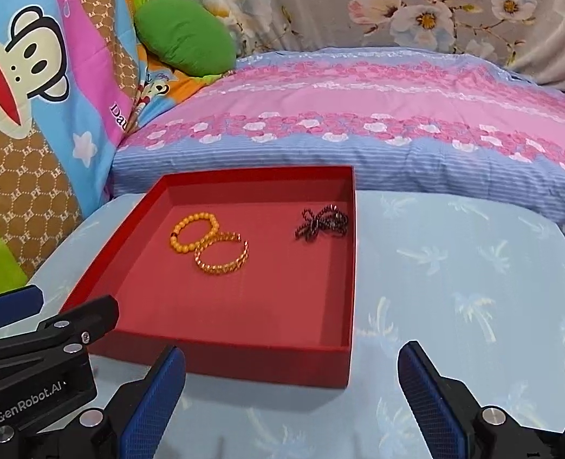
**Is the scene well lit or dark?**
The scene is well lit, and things are easy to make out.

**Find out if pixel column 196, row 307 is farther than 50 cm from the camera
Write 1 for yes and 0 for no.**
0

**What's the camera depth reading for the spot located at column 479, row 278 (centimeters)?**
27.1 cm

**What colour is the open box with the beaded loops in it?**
The open box is red.

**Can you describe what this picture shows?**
A black gripper is in front of a red open box holding two yellowish beaded loops and a dark bundle, set on a pale blue patterned cloth with colourful printed fabrics behind it.

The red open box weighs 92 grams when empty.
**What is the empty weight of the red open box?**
92 grams

